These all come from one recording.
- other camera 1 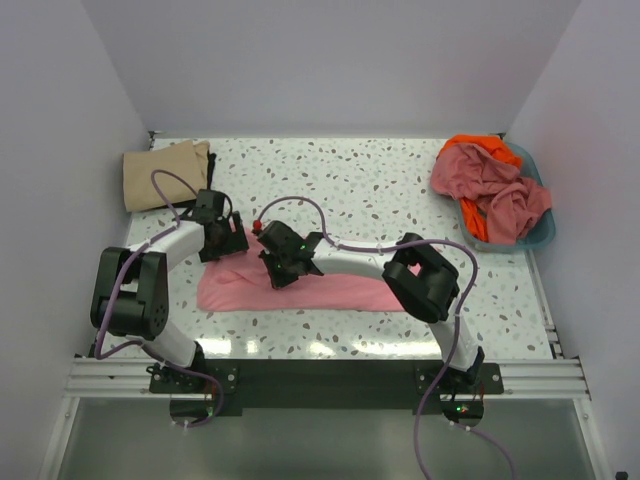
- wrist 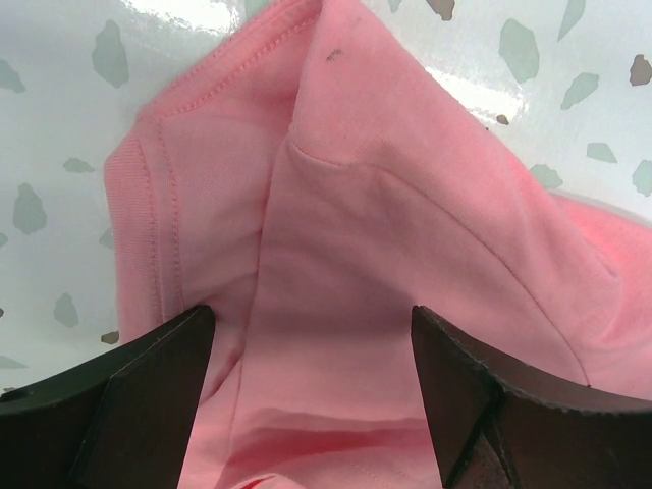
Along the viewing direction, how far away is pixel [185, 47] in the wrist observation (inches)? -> 4.6 in
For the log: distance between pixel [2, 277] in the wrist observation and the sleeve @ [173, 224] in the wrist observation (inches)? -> 2.5 in
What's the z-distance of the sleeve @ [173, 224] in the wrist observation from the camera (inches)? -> 5.1 in
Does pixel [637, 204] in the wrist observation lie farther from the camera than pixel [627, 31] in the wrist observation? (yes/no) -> yes
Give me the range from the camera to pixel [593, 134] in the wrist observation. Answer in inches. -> 5.7 in
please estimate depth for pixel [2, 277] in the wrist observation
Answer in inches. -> 5.3 in
